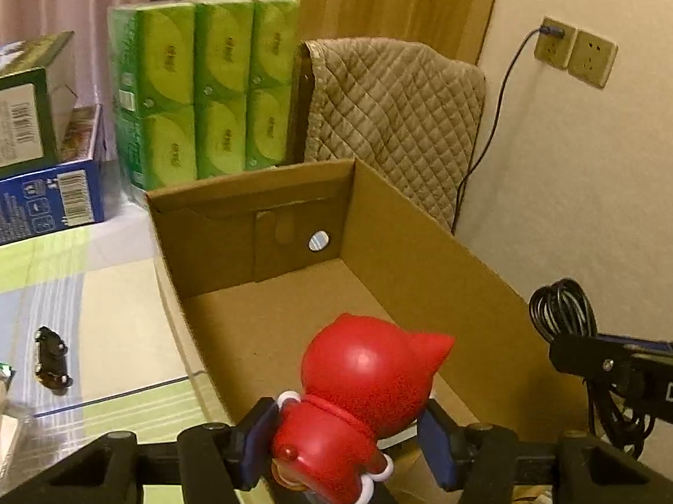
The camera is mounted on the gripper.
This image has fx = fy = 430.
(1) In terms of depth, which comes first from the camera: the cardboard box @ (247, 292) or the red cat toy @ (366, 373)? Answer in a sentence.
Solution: Out of the cardboard box @ (247, 292) and the red cat toy @ (366, 373), closest to the camera is the red cat toy.
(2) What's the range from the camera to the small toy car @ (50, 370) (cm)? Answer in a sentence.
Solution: The small toy car @ (50, 370) has a depth from the camera of 31.0 centimetres.
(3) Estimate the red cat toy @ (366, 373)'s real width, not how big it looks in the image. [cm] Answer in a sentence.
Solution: Edge to edge, the red cat toy @ (366, 373) spans 3.8 centimetres.
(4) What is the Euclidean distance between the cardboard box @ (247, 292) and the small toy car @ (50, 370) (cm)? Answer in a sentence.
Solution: The 3D distance between the cardboard box @ (247, 292) and the small toy car @ (50, 370) comes to 21.5 centimetres.
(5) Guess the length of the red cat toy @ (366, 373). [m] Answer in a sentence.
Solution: A ruler laid along the red cat toy @ (366, 373) would read about 0.059 metres.
